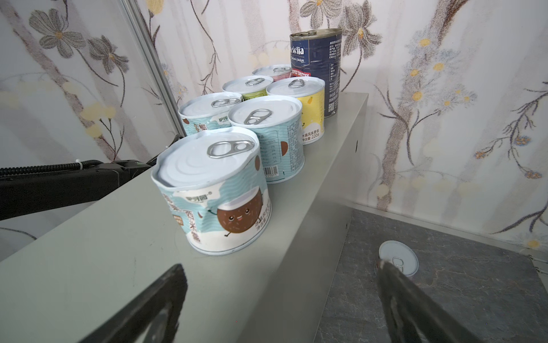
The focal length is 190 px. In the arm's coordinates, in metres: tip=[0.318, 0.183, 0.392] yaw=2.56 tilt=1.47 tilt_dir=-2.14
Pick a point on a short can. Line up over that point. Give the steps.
Short can: at (250, 86)
Spot straight below the gripper: (286, 308)
Error right in the picture: about -0.039 m
Error up in the picture: about 0.240 m
Picture right, in the arm's axes = (cos(yaw), sin(yaw)) = (cos(2.56), sin(2.56)) = (-0.836, 0.549)
Picture up, in the arm's axes = (-sin(yaw), cos(yaw)) = (-0.549, -0.836)
Move = error right * picture right + error up * picture up = -0.039 * (-0.836, 0.549) + 0.240 * (-0.549, -0.836) = (-0.099, -0.222) m
New position = tip + move = (0.318, 0.183) + (-0.099, -0.222) = (0.219, -0.039) m
Length of the move = sqrt((-0.099)^2 + (-0.222)^2) = 0.243 m
Already lined up (within 0.02 m)? 0.243 >= 0.02, so no
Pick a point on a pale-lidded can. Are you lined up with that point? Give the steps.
Pale-lidded can: at (269, 115)
Spot straight below the gripper: (286, 308)
Error right in the picture: about -0.006 m
Error up in the picture: about 0.128 m
Picture right, in the arm's axes = (cos(yaw), sin(yaw)) = (cos(2.56), sin(2.56)) = (-0.836, 0.549)
Picture up, in the arm's axes = (-sin(yaw), cos(yaw)) = (-0.549, -0.836)
Move = error right * picture right + error up * picture up = -0.006 * (-0.836, 0.549) + 0.128 * (-0.549, -0.836) = (-0.065, -0.110) m
New position = tip + move = (0.318, 0.183) + (-0.065, -0.110) = (0.253, 0.073) m
Length of the move = sqrt((-0.065)^2 + (-0.110)^2) = 0.128 m
Lined up (within 0.02 m)? 0.128 >= 0.02, so no
